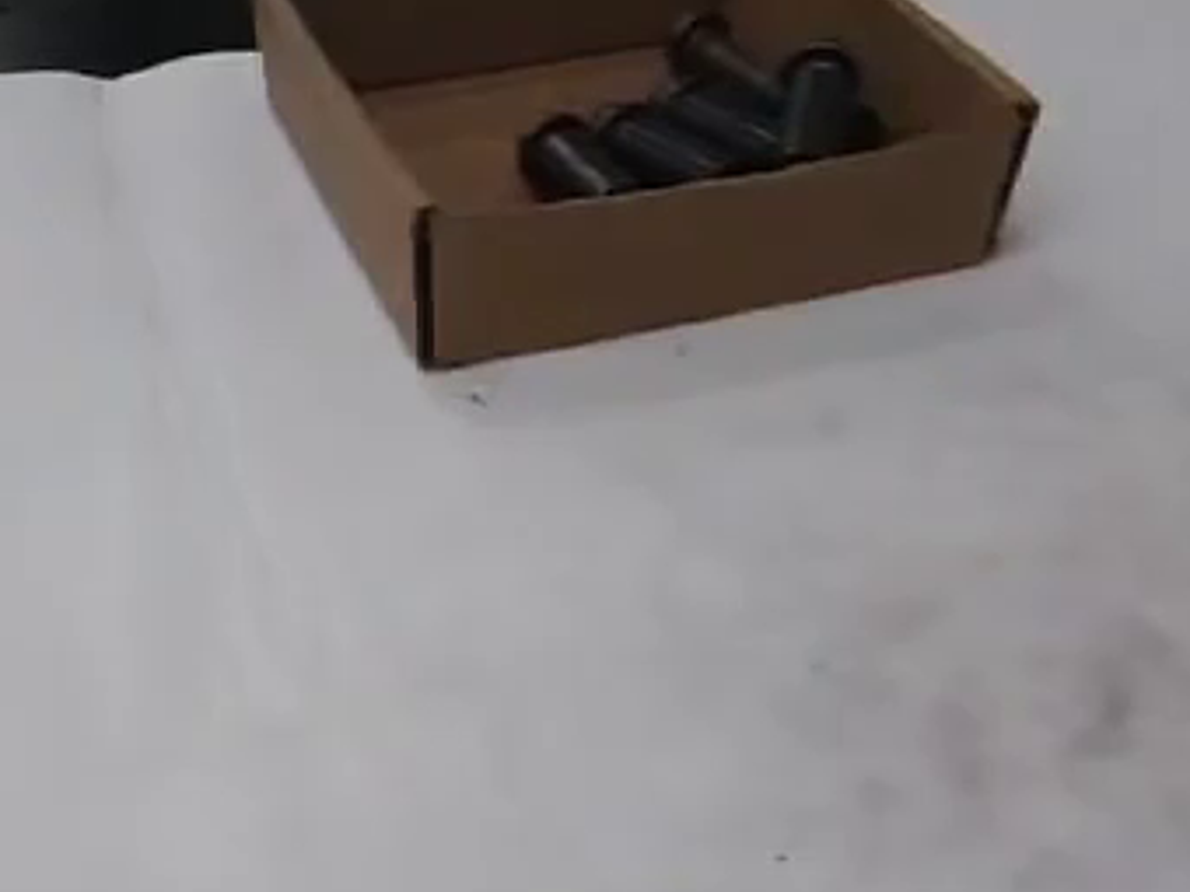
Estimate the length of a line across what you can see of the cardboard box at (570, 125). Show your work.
Real size ≈ 16.8 cm
Endpoints: (309, 171), (978, 55)
Size in pixels = √((978 - 309)² + (171 - 55)²) = 679 px
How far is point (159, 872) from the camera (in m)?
0.29
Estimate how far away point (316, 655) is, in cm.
33.0
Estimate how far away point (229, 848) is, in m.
0.29
